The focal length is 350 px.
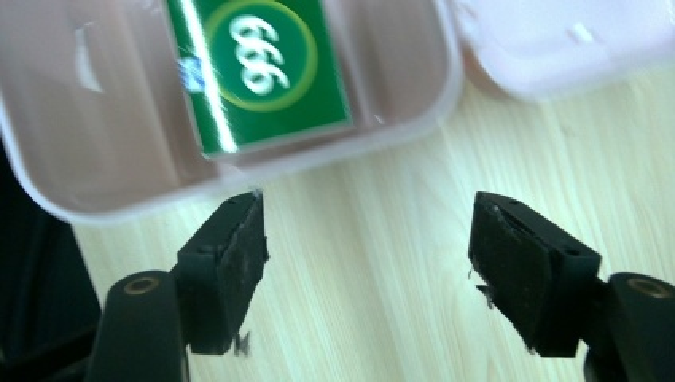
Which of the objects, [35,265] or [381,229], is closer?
[381,229]

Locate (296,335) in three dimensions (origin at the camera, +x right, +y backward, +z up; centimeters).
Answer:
(-3.0, -25.5, -10.7)

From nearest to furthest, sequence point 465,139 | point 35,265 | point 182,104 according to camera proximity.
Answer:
1. point 182,104
2. point 465,139
3. point 35,265

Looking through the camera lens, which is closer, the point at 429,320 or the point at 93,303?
the point at 429,320

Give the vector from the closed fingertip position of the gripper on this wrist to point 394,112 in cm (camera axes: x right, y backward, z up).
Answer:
(3.3, -14.2, 6.4)

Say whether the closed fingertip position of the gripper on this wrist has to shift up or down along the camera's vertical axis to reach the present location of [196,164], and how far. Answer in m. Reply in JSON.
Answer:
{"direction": "up", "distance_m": 0.025}

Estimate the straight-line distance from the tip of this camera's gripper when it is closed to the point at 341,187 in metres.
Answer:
0.142

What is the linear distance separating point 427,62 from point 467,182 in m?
0.094

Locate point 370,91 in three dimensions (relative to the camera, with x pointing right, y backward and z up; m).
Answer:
(0.024, -0.251, 0.072)

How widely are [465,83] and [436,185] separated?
0.080 metres

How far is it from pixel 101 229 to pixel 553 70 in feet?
1.166

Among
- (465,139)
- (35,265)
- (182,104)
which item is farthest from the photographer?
(35,265)

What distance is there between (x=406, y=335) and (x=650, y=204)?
0.225 meters

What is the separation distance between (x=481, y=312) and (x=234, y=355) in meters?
0.189

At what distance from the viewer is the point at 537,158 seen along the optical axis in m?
0.268

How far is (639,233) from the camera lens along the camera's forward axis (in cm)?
27.9

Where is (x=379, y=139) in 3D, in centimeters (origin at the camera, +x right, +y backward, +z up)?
(3.1, -25.4, 3.8)

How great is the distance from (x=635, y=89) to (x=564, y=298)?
0.300 meters

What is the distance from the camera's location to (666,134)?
0.919 feet

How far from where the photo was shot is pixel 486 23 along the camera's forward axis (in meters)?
0.261

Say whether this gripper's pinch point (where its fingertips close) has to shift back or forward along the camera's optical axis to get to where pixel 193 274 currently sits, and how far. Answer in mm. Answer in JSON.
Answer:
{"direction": "back", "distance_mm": 42}

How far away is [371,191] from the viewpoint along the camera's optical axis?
0.839 feet

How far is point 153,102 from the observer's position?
0.235 meters

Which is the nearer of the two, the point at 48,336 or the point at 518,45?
the point at 518,45

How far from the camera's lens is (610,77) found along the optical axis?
273mm

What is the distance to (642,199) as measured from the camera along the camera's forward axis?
0.915ft

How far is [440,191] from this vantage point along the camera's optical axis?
0.261 meters
